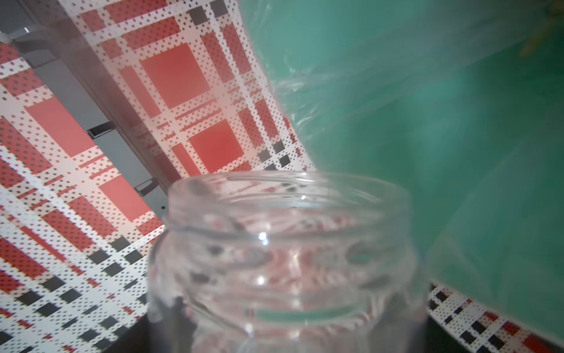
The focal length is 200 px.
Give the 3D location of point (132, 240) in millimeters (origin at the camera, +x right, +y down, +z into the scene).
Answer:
(-259, 105, 335)

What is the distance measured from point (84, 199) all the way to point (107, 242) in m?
0.07

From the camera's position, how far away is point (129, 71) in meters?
0.28

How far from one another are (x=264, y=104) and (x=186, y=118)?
13.6 centimetres

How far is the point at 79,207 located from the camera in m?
0.29

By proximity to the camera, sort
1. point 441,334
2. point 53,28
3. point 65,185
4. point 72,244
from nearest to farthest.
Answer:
1. point 441,334
2. point 53,28
3. point 65,185
4. point 72,244

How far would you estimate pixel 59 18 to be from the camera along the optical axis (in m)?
0.24

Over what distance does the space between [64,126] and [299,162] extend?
1.206 feet

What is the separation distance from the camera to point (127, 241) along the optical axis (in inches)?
13.08

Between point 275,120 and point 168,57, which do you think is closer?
point 168,57

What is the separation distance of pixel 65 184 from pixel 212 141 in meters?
0.21

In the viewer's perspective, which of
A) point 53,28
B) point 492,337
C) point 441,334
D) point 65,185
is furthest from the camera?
point 492,337

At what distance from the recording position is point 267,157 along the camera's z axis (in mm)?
398

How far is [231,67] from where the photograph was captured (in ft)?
1.09

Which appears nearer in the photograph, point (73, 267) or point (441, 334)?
point (441, 334)

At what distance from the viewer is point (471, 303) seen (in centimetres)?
47.7

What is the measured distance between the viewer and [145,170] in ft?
0.92

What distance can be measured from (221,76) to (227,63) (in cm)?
2.1

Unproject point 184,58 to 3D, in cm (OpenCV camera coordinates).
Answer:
(-15.3, -16.6, 30.2)

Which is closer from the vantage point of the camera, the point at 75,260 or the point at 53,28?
the point at 53,28

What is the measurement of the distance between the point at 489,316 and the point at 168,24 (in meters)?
0.82

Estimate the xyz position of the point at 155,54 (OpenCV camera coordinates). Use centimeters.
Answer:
(-18.8, -16.2, 28.6)

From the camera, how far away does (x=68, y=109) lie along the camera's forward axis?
0.763 ft
